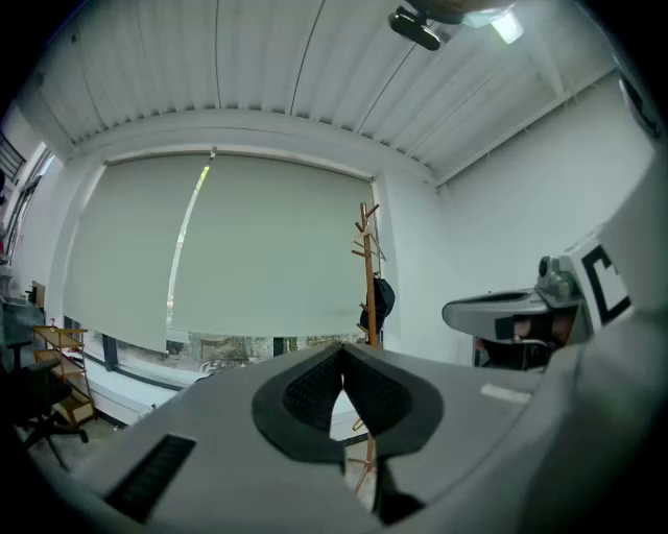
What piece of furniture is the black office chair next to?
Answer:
A small wooden shelf unit
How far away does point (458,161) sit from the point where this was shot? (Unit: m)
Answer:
About 1.47 metres.
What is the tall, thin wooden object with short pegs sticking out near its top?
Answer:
A coat stand
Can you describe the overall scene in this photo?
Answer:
It is a wide-angle view of a white room with a ribbed ceiling and a large window mostly covered by pale blinds. A wooden rack stands near the window, with an office chair and a small shelf on the left and a white machine on the right. Grey and black gripper parts fill the bottom of the view.
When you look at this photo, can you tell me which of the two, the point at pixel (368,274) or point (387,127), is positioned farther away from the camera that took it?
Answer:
Point (387,127), it's more distant.
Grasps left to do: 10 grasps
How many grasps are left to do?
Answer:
10 grasps
